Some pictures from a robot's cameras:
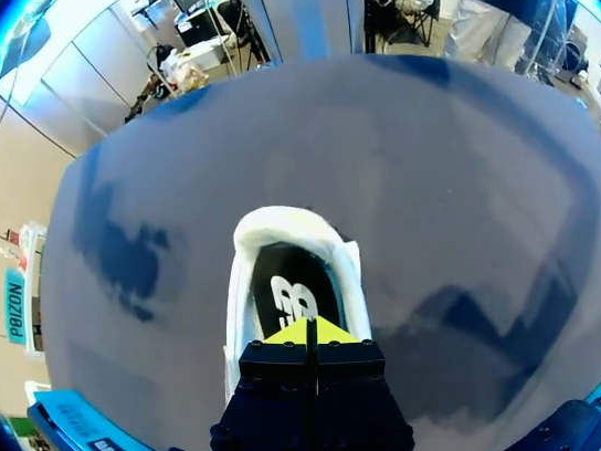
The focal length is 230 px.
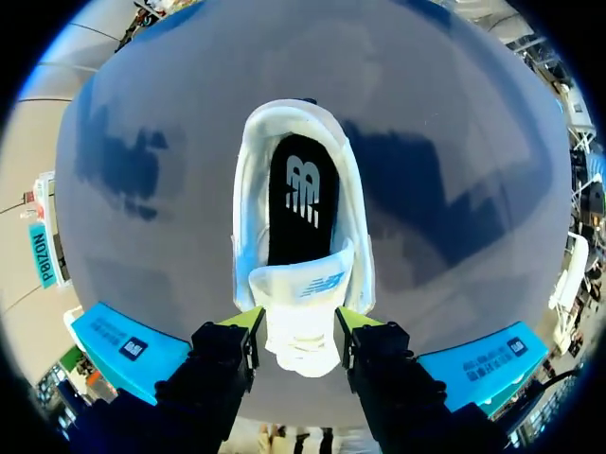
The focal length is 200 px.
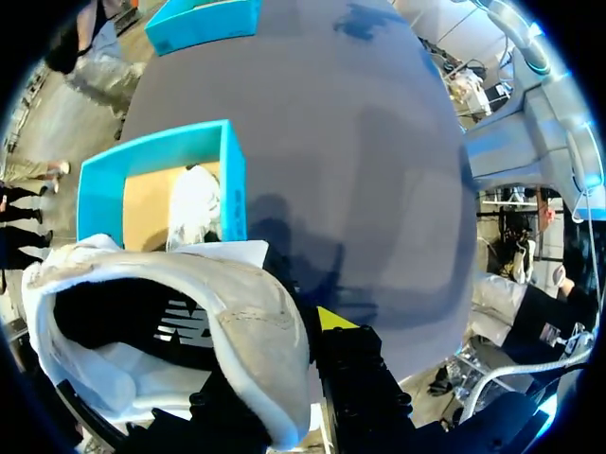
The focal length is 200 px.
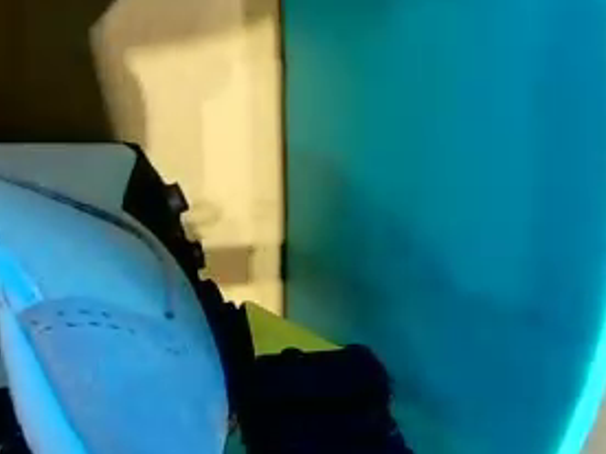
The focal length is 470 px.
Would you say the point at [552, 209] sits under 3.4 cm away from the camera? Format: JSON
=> {"value": false}
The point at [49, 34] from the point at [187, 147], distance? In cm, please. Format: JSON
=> {"value_cm": 6.5}
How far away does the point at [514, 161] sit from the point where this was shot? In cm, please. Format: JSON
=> {"value_cm": 8.4}
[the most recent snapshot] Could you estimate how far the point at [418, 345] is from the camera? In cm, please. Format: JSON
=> {"value_cm": 11.7}
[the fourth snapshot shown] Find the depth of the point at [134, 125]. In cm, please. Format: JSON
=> {"value_cm": 15.2}
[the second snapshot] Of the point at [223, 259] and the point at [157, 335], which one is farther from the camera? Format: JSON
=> {"value": "point at [157, 335]"}
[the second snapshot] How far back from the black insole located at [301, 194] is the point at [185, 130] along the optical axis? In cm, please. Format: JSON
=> {"value_cm": 3.2}
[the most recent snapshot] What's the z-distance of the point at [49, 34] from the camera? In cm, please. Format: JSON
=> {"value_cm": 13.1}
